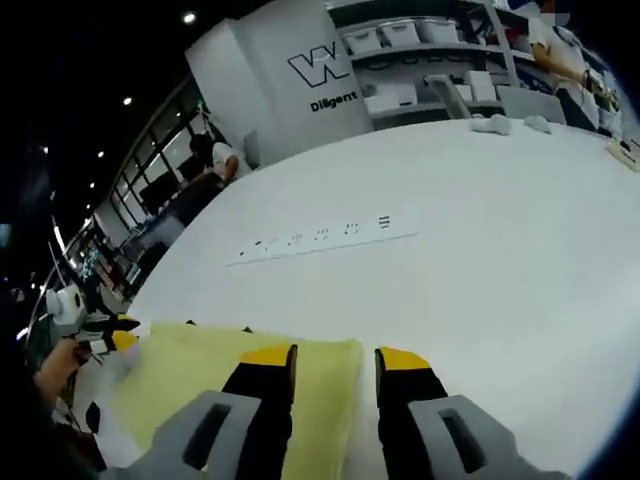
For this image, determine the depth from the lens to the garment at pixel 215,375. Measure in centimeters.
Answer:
approximately 16.6 cm
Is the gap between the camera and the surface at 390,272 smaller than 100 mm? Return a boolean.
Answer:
false
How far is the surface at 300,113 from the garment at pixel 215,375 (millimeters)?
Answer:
approximately 2501 mm
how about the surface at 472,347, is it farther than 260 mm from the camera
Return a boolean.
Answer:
false
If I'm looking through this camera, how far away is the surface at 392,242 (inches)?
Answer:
approximately 9.0 in
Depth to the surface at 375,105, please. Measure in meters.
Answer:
approximately 1.403 m
